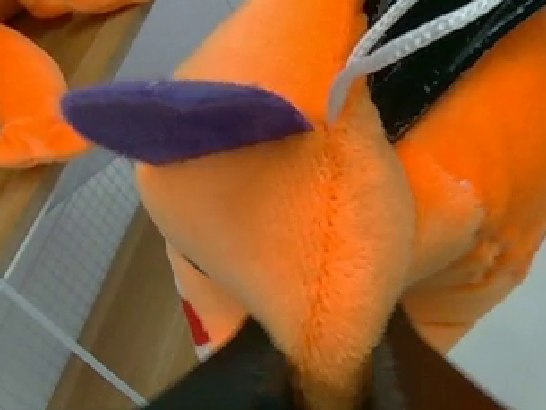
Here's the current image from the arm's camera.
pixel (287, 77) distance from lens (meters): 0.11
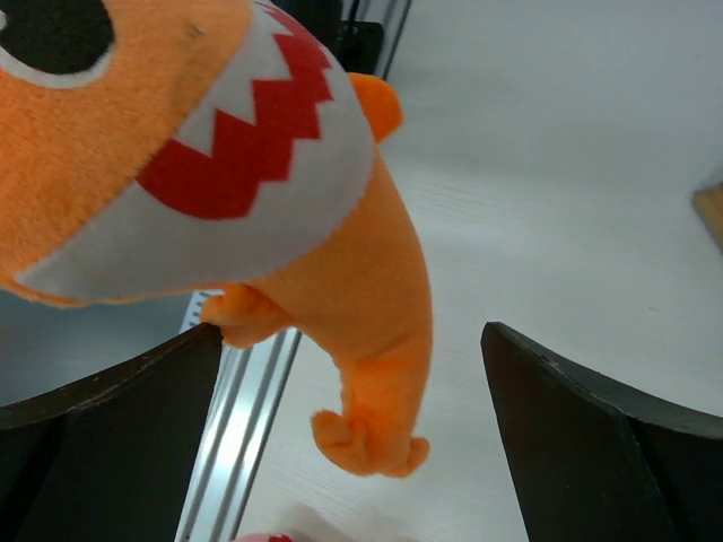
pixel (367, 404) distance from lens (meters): 0.17
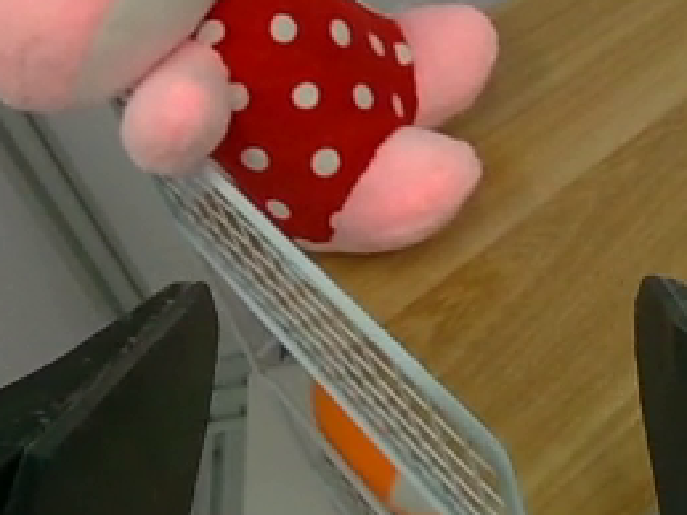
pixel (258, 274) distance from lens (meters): 0.30
